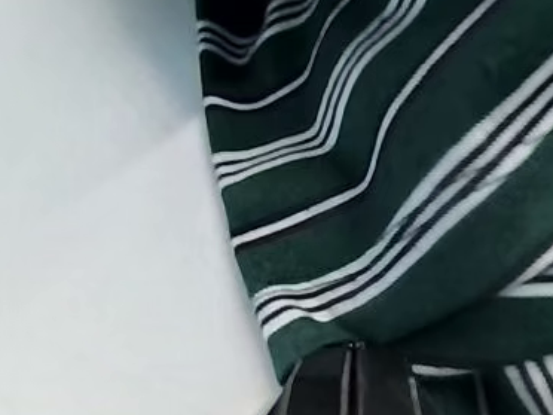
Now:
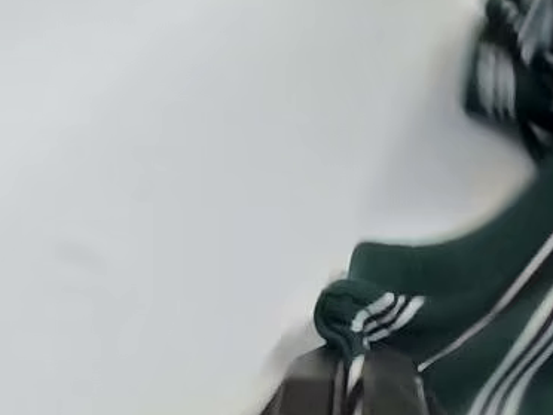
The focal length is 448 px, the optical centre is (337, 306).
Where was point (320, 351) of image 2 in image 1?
on the gripper
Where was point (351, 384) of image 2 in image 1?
on the gripper
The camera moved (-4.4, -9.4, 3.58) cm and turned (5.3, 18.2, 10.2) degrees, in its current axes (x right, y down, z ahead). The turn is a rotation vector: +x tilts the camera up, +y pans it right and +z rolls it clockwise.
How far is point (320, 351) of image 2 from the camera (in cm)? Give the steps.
Match in image 1: it moves with the camera, so can't triangulate
Estimated depth ≈ 8.0 cm
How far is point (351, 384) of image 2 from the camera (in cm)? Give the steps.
Match in image 1: it moves with the camera, so can't triangulate
Estimated depth ≈ 7.3 cm
